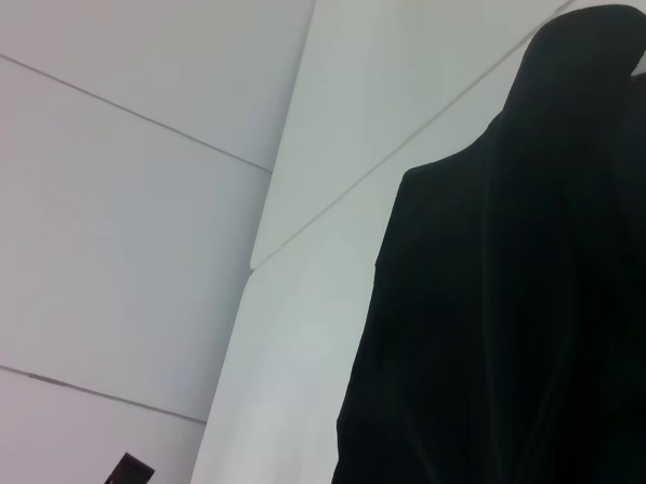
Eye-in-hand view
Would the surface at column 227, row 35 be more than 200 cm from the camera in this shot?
no

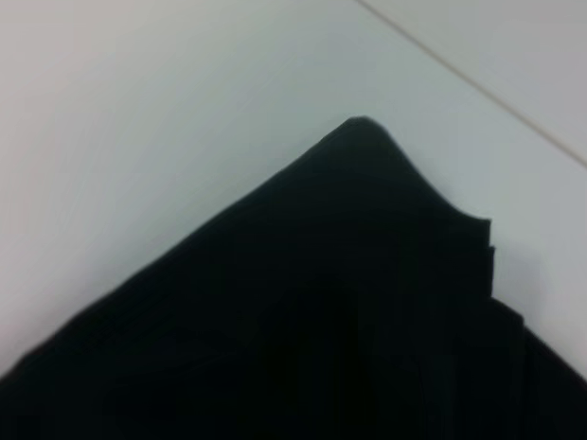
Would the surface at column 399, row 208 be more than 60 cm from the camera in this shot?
no

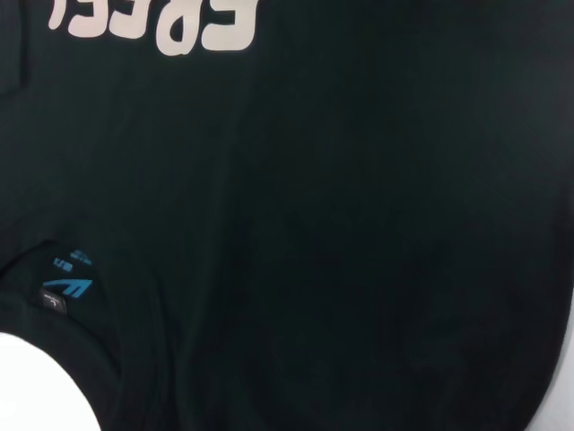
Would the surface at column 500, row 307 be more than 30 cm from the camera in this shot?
no

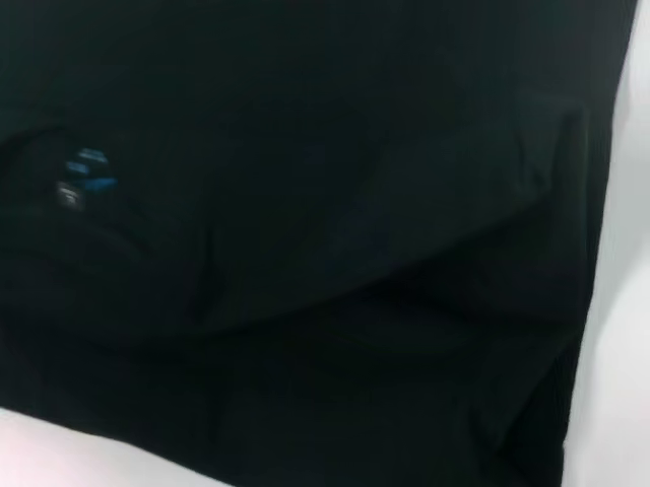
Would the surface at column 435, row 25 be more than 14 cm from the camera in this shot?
yes

